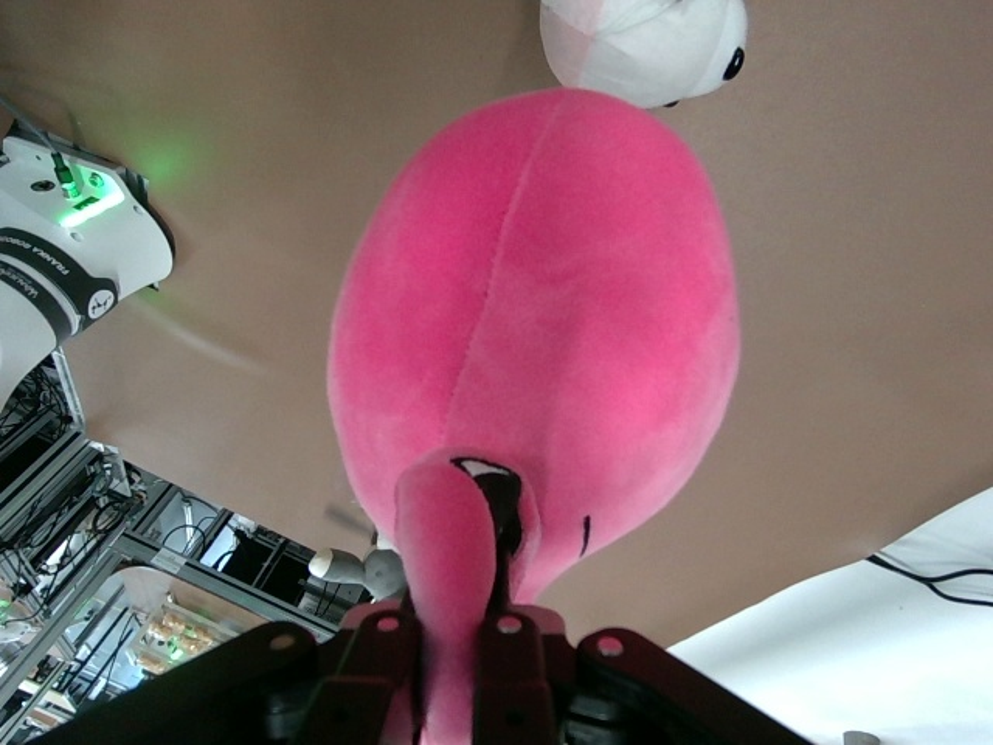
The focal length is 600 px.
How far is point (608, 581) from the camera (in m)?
0.986
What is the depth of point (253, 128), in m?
0.581
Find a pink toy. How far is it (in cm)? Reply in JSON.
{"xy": [536, 317], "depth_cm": 16.7}
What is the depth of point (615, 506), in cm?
16.8
